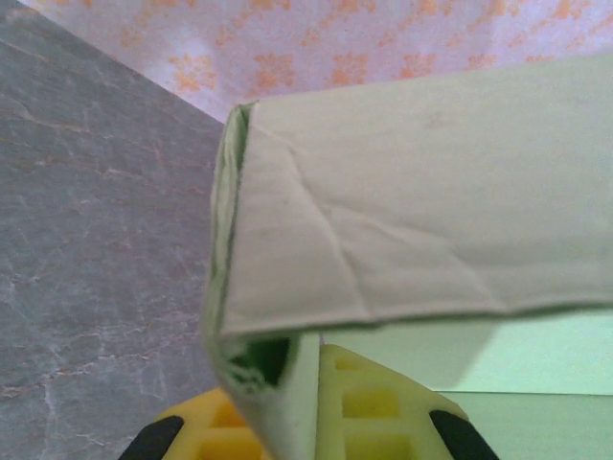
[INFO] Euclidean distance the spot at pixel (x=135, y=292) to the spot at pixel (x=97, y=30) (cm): 26.7
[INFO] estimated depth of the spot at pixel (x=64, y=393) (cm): 21.1
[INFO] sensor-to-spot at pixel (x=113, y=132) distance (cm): 33.6
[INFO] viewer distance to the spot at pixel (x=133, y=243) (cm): 29.6
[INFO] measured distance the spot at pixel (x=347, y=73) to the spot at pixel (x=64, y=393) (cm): 43.7
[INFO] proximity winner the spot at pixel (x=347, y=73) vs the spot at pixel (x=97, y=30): spot at pixel (x=97, y=30)
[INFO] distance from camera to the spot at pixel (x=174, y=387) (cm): 26.3
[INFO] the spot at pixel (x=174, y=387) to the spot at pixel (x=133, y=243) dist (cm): 11.4
